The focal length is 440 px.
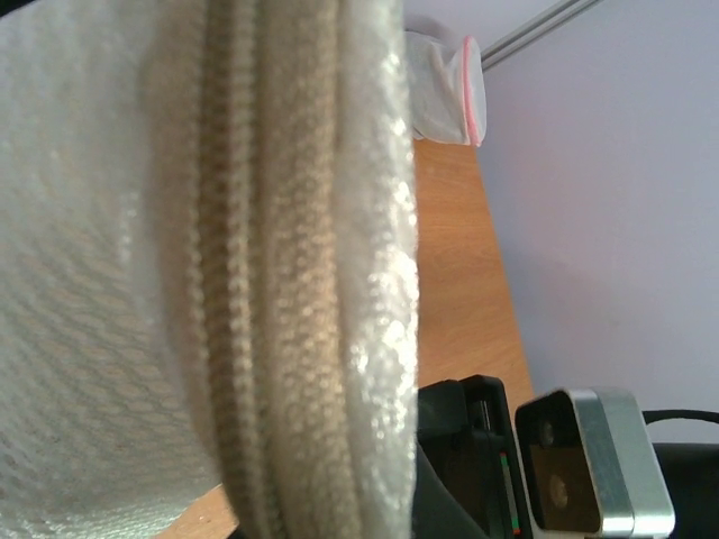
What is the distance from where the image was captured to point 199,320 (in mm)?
60

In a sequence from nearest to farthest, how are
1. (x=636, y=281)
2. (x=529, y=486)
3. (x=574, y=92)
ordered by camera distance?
1. (x=529, y=486)
2. (x=636, y=281)
3. (x=574, y=92)

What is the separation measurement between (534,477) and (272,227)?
0.505ft

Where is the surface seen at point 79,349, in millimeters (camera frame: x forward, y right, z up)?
(77, -49, -15)

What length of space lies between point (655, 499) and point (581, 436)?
0.079 ft

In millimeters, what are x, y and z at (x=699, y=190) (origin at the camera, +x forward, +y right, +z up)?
(661, 521, 115)

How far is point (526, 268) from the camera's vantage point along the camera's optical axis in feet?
2.783

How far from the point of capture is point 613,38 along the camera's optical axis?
0.734 m

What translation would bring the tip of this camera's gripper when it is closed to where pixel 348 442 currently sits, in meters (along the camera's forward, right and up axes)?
(-0.037, -0.002, 0.010)

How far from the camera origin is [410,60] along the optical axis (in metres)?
0.656

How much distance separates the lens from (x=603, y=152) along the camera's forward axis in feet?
2.456

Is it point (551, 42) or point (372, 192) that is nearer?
point (372, 192)

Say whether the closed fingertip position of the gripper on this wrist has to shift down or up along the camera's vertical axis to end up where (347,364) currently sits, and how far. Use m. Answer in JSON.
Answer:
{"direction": "up", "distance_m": 0.021}

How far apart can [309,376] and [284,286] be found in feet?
0.040

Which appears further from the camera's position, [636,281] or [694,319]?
[636,281]

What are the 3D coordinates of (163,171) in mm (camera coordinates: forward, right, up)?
(62, -27, 13)

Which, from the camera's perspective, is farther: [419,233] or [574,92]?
[574,92]

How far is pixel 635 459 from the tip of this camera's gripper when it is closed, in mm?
94

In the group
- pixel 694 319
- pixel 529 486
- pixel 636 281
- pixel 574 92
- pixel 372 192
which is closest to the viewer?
pixel 372 192

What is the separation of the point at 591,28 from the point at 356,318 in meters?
0.912

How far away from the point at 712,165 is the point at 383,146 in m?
0.802

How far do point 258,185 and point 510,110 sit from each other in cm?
91.6

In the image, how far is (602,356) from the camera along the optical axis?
29.86 inches

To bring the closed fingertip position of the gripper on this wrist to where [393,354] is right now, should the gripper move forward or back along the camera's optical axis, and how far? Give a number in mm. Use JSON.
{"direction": "back", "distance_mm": 33}

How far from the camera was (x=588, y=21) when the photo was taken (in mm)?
762

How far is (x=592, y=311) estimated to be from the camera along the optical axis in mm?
768

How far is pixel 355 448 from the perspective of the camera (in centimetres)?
5.8
